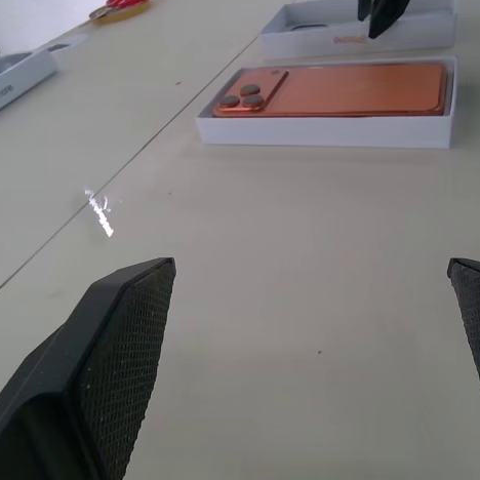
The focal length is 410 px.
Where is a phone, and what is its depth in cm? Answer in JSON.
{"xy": [400, 89], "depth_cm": 26.7}
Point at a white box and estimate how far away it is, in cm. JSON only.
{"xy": [398, 131], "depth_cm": 24.7}
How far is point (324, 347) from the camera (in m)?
0.157
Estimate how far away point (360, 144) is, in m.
0.262
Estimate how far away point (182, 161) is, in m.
0.298
